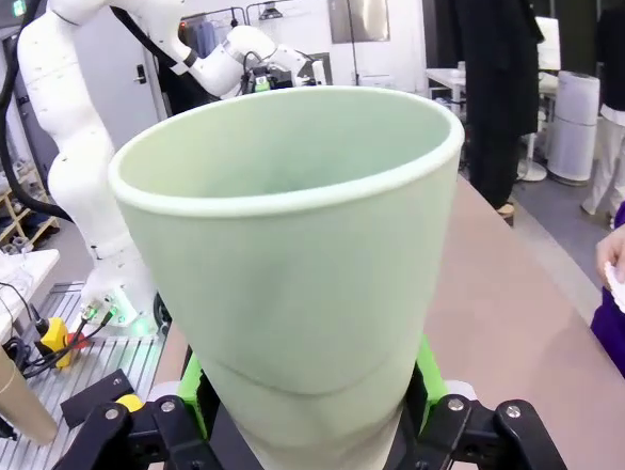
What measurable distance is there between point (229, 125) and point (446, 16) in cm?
412.1

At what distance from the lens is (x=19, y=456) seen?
1.533 feet

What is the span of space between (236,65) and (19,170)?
2834mm

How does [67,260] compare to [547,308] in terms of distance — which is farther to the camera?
[67,260]

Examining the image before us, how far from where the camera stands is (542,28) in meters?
2.198

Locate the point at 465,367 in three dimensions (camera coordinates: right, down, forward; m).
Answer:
(0.183, 0.157, 0.418)

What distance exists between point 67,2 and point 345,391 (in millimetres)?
713

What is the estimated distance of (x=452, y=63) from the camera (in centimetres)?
350.9

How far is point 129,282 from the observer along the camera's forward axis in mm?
726

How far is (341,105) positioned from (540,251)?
87.38 inches

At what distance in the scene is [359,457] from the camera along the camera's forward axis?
11.0 cm

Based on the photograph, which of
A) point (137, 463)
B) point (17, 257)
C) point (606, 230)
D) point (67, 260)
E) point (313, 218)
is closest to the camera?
point (313, 218)

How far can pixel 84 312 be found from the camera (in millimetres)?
700

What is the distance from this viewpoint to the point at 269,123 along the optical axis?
0.378ft

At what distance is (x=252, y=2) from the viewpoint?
3334 millimetres

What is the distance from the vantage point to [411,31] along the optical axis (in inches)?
144.08

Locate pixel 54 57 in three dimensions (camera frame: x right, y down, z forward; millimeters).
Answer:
(-434, -304, 502)

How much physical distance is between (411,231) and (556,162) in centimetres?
324.5

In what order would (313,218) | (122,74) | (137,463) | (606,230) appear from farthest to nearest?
(122,74), (606,230), (137,463), (313,218)

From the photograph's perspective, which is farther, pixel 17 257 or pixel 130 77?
pixel 130 77

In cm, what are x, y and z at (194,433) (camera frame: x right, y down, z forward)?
(-2.9, 4.8, 8.3)

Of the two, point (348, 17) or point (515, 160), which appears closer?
point (515, 160)

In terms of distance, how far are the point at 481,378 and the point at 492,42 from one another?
6.198ft
